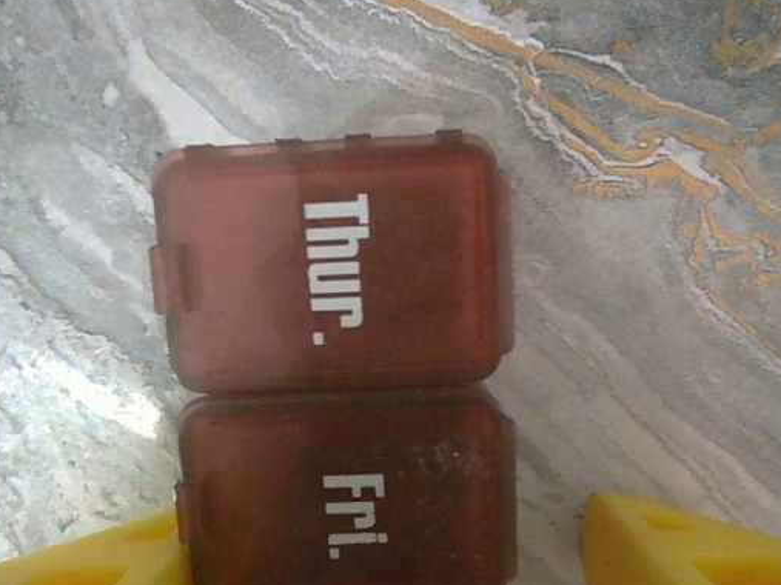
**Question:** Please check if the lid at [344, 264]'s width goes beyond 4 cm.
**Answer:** No

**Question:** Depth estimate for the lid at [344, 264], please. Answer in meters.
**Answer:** About 0.065 m

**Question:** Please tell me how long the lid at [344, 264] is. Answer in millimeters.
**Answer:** About 39 mm

